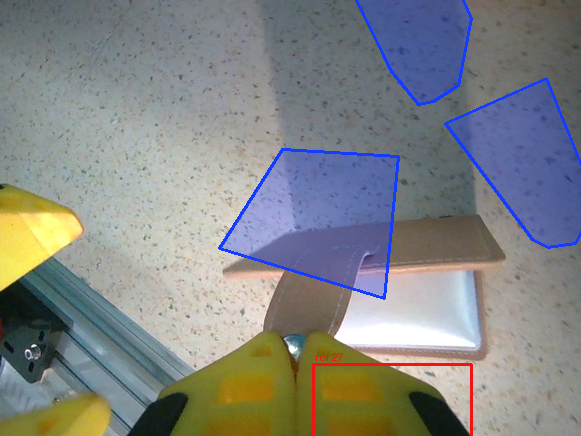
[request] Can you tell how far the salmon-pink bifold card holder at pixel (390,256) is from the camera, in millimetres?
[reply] 153 mm
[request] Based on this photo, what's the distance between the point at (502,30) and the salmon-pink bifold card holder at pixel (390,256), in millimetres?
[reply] 135 mm
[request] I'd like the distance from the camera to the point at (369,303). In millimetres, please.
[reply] 206 mm
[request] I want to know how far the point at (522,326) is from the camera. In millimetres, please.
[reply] 184 mm
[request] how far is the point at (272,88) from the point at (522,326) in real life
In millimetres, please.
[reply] 200 mm
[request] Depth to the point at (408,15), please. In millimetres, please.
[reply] 199 mm
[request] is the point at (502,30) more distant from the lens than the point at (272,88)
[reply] no
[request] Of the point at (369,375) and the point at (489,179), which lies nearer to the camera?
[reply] the point at (369,375)
